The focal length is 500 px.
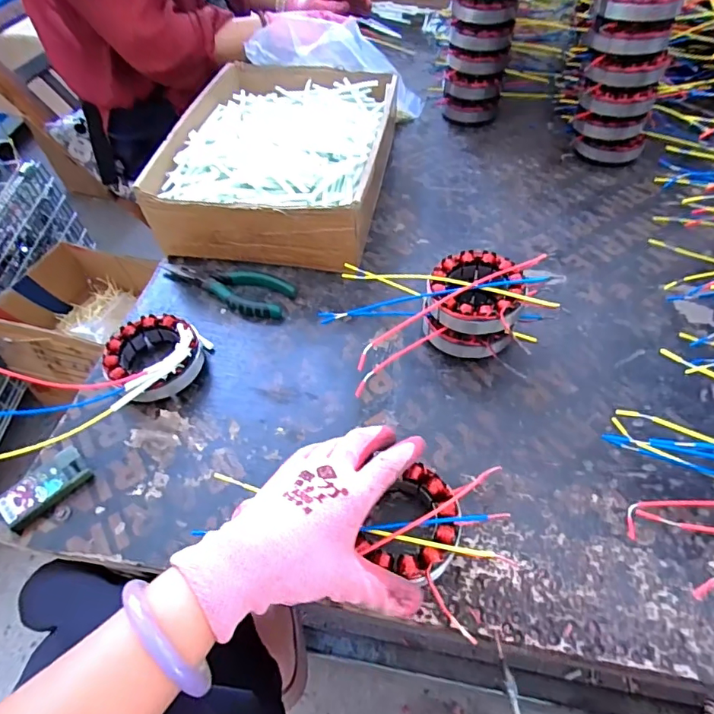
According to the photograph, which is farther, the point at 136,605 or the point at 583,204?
the point at 583,204

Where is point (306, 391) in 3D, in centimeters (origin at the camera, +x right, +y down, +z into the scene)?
(-4.6, 3.2, 45.6)

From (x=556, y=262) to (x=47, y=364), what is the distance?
883 millimetres

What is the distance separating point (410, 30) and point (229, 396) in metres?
0.820

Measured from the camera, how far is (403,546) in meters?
0.339

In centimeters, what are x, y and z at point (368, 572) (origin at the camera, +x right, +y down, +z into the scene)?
(0.7, 13.4, 30.8)

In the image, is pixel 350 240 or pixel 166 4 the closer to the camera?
pixel 350 240

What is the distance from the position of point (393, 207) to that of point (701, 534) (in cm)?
45.9

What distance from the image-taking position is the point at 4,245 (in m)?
0.997

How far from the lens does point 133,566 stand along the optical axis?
0.366 m

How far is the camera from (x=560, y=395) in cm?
44.4

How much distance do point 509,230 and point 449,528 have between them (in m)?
0.385

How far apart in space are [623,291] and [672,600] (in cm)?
30.3

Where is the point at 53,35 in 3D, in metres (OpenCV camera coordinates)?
(-0.491, -0.520, 0.792)

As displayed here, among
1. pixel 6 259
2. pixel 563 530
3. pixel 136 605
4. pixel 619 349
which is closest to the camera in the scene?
pixel 136 605

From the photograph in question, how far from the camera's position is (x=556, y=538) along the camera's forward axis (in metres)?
0.367

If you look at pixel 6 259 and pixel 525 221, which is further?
pixel 6 259

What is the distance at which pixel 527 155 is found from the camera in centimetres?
69.1

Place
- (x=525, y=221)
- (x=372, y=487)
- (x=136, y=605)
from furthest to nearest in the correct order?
1. (x=525, y=221)
2. (x=372, y=487)
3. (x=136, y=605)

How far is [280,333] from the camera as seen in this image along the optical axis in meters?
0.502

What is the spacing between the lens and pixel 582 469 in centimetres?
39.9

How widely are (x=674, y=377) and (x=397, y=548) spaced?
0.994ft

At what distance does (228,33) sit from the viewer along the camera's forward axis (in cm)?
76.4
